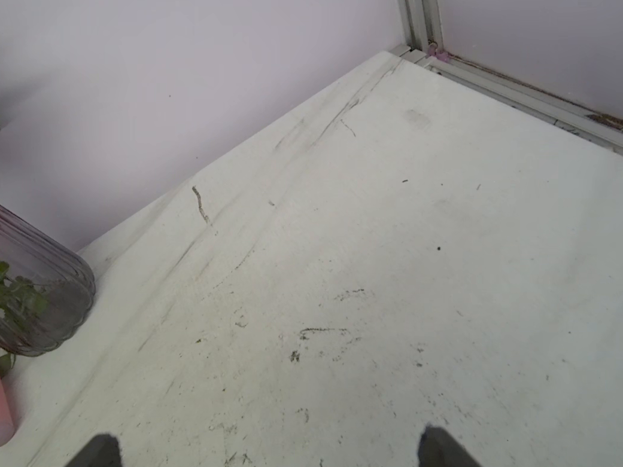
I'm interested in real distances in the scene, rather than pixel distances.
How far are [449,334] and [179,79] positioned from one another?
1.173ft

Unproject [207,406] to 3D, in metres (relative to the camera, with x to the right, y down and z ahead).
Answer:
(-0.074, 0.113, 0.279)

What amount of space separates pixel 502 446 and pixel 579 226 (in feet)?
0.460

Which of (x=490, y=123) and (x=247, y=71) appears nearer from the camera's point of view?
(x=490, y=123)

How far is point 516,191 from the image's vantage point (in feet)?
1.013

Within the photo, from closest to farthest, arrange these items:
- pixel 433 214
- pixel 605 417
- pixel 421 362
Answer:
1. pixel 605 417
2. pixel 421 362
3. pixel 433 214

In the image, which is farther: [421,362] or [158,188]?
[158,188]

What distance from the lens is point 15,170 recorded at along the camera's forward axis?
0.397 meters

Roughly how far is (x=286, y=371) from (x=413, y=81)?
0.311 metres

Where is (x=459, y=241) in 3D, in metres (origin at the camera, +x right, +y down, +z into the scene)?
(0.102, 0.004, 0.298)

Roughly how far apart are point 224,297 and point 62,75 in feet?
0.887

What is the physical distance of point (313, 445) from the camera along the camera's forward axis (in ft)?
0.795

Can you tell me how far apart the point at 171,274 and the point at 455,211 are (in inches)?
9.89

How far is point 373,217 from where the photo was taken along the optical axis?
1.107 ft

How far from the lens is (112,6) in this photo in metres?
0.367

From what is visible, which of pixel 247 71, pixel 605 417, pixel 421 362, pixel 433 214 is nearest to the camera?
pixel 605 417

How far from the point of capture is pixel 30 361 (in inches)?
14.31

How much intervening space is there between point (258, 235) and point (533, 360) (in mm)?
223

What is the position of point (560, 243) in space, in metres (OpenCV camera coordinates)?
(0.153, 0.005, 0.274)

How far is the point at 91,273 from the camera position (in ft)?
1.280

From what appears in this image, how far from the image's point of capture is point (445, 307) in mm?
270

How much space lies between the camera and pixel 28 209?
0.420 metres

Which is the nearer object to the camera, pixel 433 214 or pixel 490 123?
pixel 433 214
